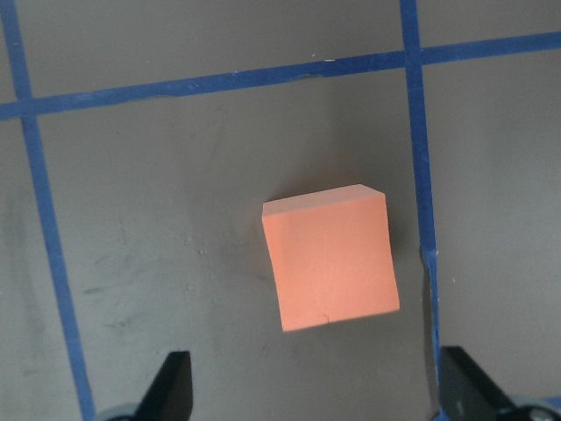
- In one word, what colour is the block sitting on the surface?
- Orange
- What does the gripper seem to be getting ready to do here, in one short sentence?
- It seems to be moving in to pick up the block.
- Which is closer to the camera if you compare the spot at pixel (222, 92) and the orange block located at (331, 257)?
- the orange block located at (331, 257)
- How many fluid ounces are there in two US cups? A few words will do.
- 16 fluid ounces
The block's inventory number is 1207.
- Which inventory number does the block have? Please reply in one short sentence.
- The block's inventory number is 1207.
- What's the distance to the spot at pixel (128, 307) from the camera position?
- 10.4in
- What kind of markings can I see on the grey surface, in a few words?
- Crossing blue lines
